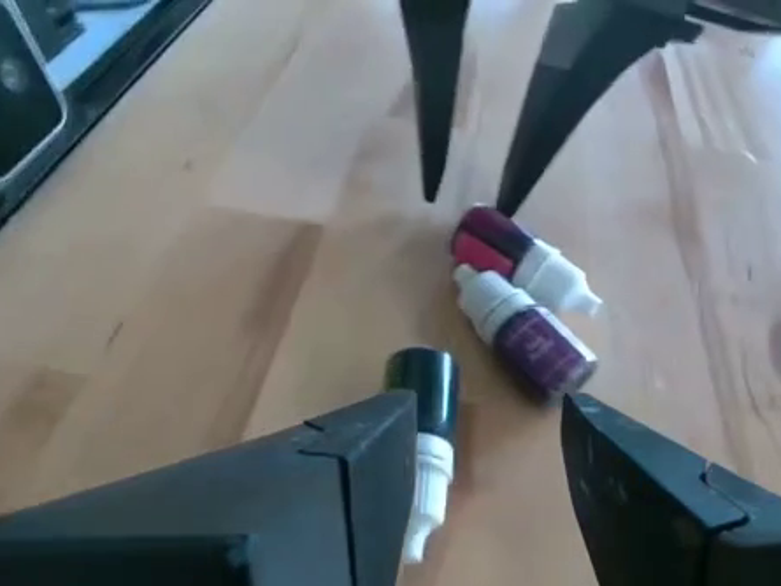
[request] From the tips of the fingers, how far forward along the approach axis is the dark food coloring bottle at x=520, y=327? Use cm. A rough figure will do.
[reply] 5 centimeters
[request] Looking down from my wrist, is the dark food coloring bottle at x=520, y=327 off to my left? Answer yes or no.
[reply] no
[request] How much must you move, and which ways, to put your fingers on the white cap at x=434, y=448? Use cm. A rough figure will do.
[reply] left: 1 centimeter, down: 2 centimeters, forward: 2 centimeters
